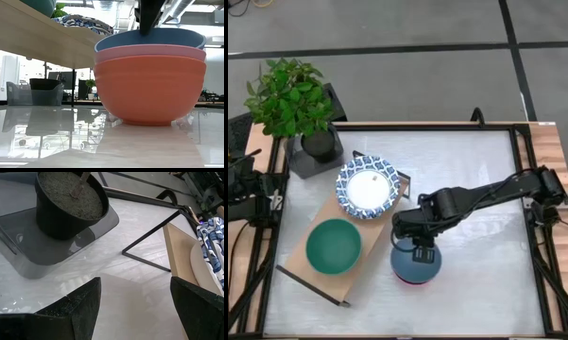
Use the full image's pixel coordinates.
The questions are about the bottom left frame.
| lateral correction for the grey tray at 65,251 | left |
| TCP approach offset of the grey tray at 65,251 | 186 millimetres |
